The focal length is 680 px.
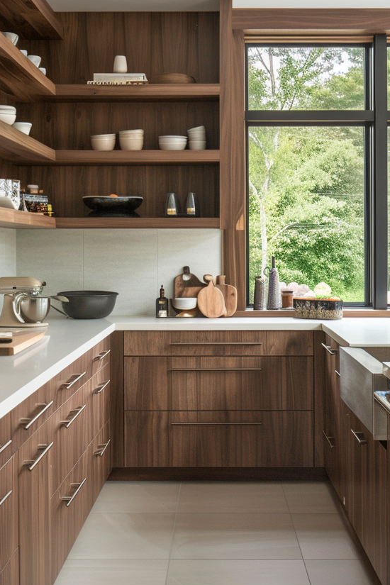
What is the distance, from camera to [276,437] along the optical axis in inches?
146

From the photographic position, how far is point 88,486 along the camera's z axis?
10.3ft

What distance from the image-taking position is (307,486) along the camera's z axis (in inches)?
145

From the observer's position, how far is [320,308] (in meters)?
3.87

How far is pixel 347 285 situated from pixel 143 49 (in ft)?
6.41

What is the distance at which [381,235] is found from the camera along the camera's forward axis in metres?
4.17

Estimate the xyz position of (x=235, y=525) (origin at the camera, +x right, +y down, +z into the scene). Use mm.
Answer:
(192, 1077, 3180)

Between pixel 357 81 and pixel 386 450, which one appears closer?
pixel 386 450

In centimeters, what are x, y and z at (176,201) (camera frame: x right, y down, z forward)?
(-11, -56, 409)

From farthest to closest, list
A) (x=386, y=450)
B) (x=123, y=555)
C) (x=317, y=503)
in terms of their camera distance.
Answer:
(x=317, y=503), (x=123, y=555), (x=386, y=450)

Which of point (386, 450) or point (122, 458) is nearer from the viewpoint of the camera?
point (386, 450)

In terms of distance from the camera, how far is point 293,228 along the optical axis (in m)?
4.27

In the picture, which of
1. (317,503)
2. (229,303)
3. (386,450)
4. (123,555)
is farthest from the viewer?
(229,303)

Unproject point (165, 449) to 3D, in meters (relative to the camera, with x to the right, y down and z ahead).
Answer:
(-0.16, 0.86, 3.76)

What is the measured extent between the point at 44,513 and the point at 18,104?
2710 mm

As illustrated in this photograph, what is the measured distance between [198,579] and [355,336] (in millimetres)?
1273

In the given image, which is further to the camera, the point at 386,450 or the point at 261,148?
the point at 261,148

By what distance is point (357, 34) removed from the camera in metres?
4.08

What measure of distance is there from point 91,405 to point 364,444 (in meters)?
1.27

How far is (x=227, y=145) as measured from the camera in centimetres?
398

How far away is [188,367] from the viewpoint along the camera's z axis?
12.3 ft

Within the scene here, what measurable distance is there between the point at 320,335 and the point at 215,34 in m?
1.97

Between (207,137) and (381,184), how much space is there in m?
1.13
